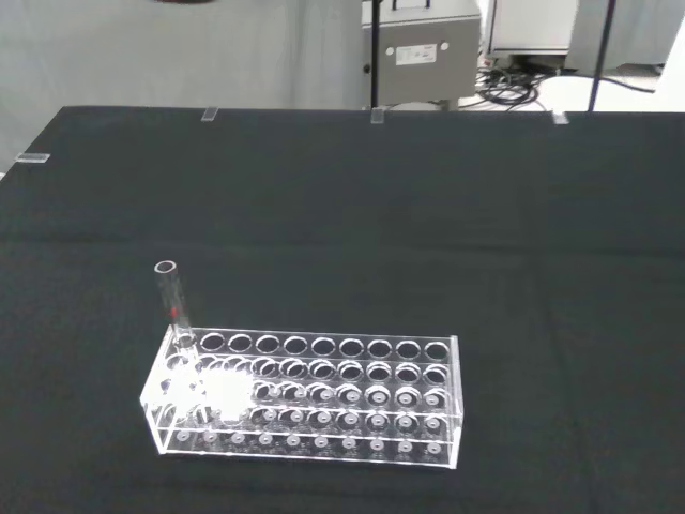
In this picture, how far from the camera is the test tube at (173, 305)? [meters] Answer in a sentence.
The distance between the lens and the test tube at (173, 305) is 0.53 meters.

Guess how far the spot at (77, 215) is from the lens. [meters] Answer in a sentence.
From the viewpoint of this photo, the spot at (77, 215) is 0.82 meters away.

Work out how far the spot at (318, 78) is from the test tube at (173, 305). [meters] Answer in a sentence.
The real-world distance between the spot at (318, 78) and the test tube at (173, 305) is approximately 1.29 meters.

